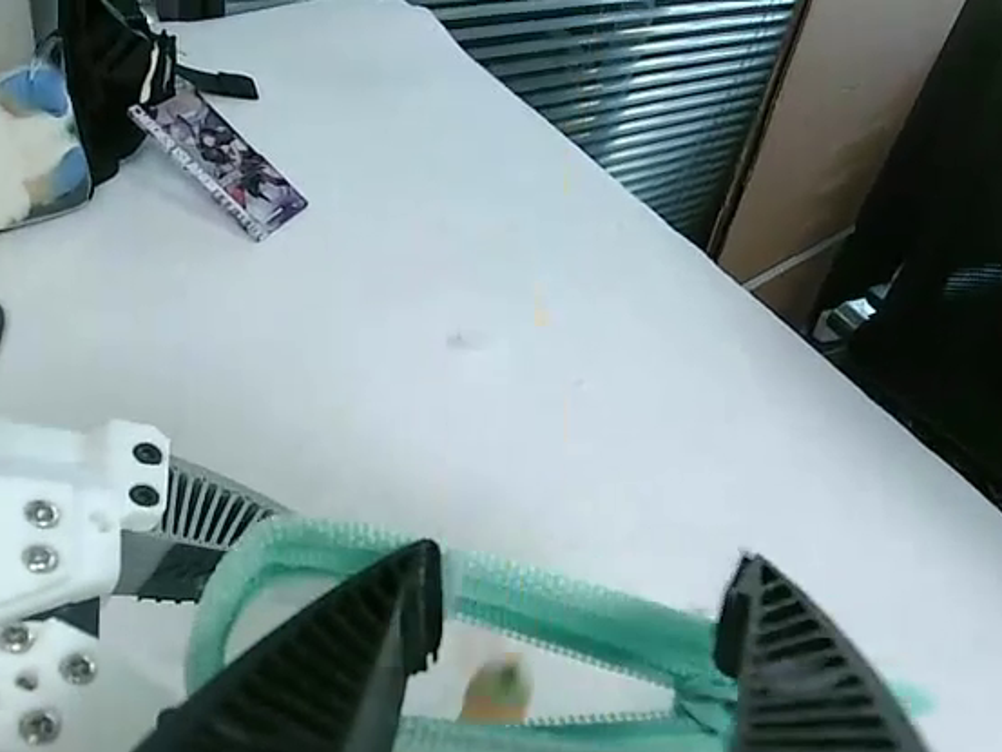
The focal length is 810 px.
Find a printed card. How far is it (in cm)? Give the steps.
Location: (231, 160)
Endpoints: (163, 102), (285, 224)
Size in the image = sqrt((285 - 163)**2 + (224 - 102)**2) = 173 px
True size ~ 9.6 cm
Distance = focal length * true size / size in the image = 810 * 9.6 / 173 = 44.9 cm
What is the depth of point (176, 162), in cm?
50.6
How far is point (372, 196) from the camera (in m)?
0.534
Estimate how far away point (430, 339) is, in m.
0.465
